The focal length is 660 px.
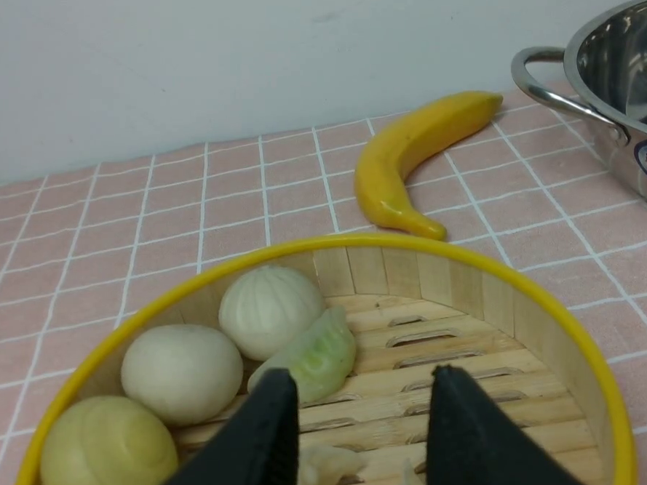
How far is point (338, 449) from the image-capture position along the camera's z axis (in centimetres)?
27.3

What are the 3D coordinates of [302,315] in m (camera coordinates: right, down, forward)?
(-0.010, 0.034, 0.305)

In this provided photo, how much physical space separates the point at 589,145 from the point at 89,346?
34.1cm

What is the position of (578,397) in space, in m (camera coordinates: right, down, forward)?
(0.105, 0.064, 0.267)

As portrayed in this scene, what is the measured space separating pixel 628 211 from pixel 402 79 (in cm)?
22.2

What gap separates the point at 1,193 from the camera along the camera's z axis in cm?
53.8

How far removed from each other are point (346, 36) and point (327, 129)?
0.07 m

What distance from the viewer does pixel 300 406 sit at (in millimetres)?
297

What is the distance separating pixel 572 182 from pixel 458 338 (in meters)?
0.16

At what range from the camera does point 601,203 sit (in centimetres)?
38.9

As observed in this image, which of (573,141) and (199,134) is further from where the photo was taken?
(199,134)

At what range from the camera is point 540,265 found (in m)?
0.35

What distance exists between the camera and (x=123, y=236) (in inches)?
17.82

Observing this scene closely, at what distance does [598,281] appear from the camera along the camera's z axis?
0.34 meters

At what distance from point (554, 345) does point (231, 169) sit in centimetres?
30.2

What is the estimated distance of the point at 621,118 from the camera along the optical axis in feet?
1.10

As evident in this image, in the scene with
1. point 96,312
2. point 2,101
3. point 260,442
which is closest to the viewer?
point 260,442

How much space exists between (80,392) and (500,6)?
405 mm

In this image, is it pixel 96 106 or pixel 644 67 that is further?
pixel 96 106

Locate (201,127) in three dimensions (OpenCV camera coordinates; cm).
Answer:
(-10.0, -9.5, 54.7)

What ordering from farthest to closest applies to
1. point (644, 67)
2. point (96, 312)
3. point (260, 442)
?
point (644, 67) → point (96, 312) → point (260, 442)

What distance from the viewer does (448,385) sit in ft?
0.34

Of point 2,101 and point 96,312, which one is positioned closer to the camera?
point 96,312
